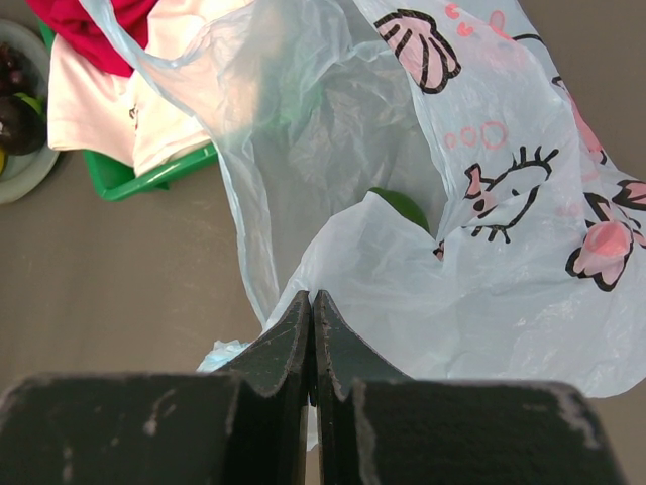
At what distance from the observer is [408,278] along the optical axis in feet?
0.626

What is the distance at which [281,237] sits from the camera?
0.362m

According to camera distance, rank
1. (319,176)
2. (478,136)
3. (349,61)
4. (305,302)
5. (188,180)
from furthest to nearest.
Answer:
(188,180) > (319,176) > (349,61) > (478,136) > (305,302)

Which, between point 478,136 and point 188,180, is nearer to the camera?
point 478,136

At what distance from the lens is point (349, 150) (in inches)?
14.74

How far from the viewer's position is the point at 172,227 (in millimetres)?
443

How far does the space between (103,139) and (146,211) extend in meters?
0.088

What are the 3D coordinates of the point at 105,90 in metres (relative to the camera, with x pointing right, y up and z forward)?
(-0.228, 0.163, 0.410)

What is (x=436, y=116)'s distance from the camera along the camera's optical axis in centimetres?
20.9

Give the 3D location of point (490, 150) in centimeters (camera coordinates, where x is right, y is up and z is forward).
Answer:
(8.7, 5.0, 20.5)

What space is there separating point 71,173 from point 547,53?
52.5 centimetres

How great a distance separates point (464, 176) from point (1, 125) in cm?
47.1

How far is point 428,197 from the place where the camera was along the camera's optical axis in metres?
0.386

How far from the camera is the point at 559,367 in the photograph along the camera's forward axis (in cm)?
25.4

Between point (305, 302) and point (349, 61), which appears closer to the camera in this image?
point (305, 302)

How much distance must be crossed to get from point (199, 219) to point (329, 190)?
15.3 centimetres

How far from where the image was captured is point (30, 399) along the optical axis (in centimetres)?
3.2
